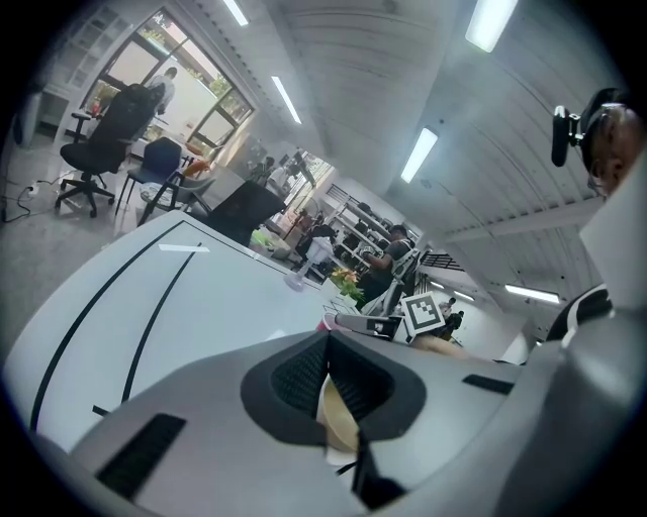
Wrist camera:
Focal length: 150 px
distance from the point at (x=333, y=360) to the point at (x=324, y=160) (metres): 4.66
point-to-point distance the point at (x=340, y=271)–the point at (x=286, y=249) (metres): 2.38
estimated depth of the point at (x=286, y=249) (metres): 2.81
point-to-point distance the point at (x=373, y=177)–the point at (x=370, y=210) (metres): 0.86
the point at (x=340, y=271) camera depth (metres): 0.58
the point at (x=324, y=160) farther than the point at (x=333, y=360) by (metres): 3.73
